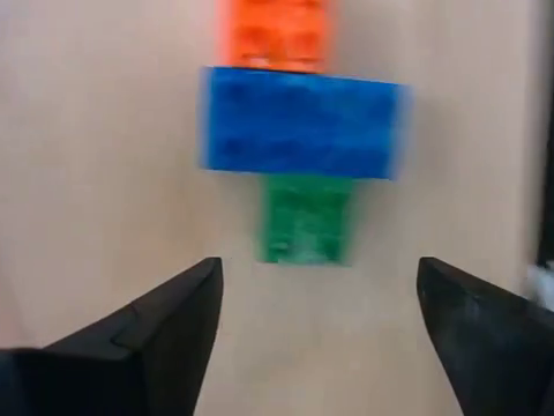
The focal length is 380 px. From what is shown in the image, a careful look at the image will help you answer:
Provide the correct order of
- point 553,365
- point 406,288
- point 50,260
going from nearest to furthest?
point 553,365 → point 50,260 → point 406,288

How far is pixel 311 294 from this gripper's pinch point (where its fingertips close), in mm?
58

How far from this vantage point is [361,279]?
16.5 centimetres

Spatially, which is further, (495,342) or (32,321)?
(32,321)

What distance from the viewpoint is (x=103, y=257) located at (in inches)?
5.83

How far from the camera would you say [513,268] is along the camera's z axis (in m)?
0.175

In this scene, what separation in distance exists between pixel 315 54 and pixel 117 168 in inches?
3.26

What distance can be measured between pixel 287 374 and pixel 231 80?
0.130 m

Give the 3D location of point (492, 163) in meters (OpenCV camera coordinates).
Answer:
(0.095, -0.020, 0.161)

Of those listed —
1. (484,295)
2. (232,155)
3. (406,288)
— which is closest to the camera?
(484,295)

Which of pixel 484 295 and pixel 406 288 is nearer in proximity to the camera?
pixel 484 295

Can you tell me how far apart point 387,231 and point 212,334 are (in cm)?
9.5

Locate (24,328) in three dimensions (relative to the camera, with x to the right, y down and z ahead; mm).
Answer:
(-100, 48, 150)

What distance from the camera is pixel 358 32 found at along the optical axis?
141 millimetres

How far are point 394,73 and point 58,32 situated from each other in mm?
122

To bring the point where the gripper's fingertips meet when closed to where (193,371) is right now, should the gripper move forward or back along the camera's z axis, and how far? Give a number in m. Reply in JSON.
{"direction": "back", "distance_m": 0.027}

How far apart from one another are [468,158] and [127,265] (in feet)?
0.489

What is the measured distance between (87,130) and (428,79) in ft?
0.434

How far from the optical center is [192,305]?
0.080 m

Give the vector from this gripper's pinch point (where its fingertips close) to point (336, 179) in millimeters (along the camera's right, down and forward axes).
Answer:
(8, -30, 26)

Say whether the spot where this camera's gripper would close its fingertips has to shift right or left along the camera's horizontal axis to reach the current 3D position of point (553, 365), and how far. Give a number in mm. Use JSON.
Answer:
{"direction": "right", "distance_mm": 30}

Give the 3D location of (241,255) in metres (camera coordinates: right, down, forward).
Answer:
(-0.014, 0.020, 0.155)

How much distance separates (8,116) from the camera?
132 mm

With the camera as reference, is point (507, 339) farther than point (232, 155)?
No

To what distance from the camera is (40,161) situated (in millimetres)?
137

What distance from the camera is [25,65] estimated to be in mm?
129

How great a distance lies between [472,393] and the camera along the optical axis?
3.10 inches
